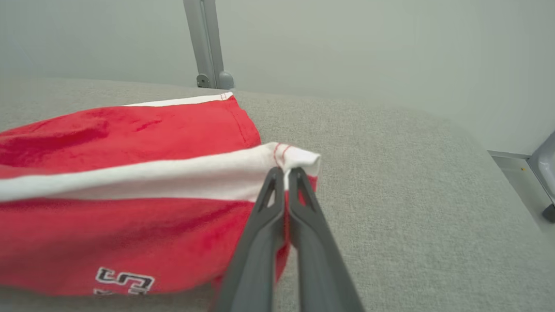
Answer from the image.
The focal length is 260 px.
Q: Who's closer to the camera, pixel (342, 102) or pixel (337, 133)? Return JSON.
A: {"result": "pixel (337, 133)"}
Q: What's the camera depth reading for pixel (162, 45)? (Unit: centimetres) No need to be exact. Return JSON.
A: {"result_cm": 66}
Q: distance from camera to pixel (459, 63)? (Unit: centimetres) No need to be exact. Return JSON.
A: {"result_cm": 59}
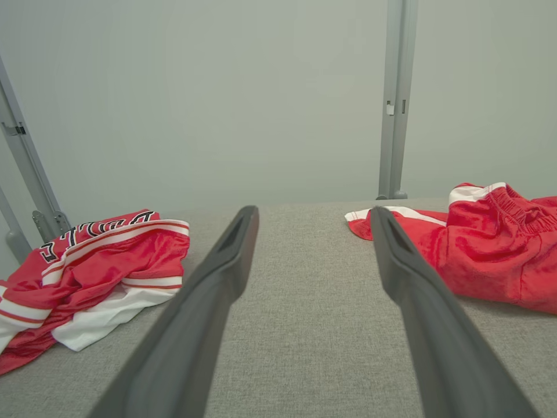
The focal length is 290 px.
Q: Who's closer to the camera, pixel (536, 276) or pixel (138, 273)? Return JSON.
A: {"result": "pixel (536, 276)"}
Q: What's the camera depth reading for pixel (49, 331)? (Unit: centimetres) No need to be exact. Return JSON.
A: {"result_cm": 28}
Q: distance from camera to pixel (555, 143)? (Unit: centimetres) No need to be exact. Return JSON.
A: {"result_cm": 69}
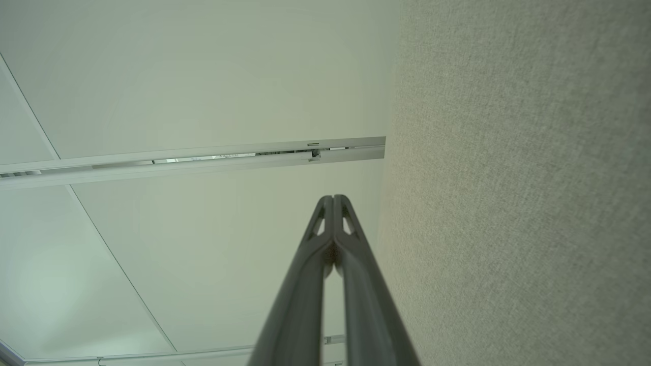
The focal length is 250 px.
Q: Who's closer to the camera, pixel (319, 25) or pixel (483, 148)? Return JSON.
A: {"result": "pixel (483, 148)"}
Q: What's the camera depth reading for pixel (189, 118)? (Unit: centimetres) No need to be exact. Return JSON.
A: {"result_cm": 71}
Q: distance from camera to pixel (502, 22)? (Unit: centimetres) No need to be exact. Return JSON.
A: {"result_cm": 16}
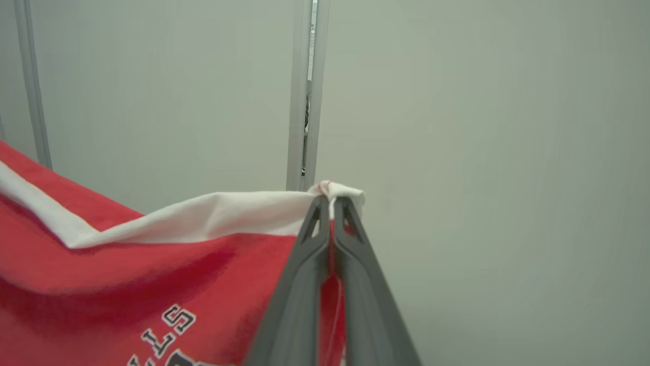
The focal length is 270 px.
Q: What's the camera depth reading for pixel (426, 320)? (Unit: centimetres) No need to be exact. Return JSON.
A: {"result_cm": 72}
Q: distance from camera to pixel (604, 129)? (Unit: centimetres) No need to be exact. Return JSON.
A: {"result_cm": 53}
